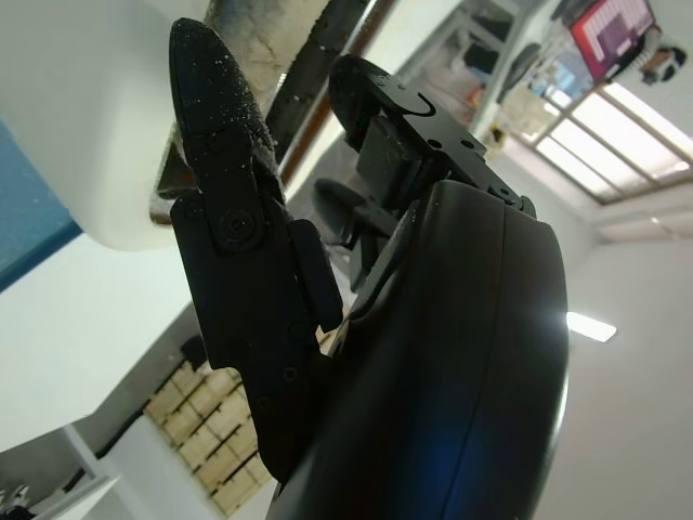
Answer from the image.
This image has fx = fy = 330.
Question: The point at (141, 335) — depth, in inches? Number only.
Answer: 22.6

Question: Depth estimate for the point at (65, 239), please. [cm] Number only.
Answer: 30.2

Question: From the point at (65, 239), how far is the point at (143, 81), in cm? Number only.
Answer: 29.7

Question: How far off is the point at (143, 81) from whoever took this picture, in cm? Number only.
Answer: 8.6

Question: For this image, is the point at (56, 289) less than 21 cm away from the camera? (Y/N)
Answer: N

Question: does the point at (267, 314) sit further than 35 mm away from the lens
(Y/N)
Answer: Y

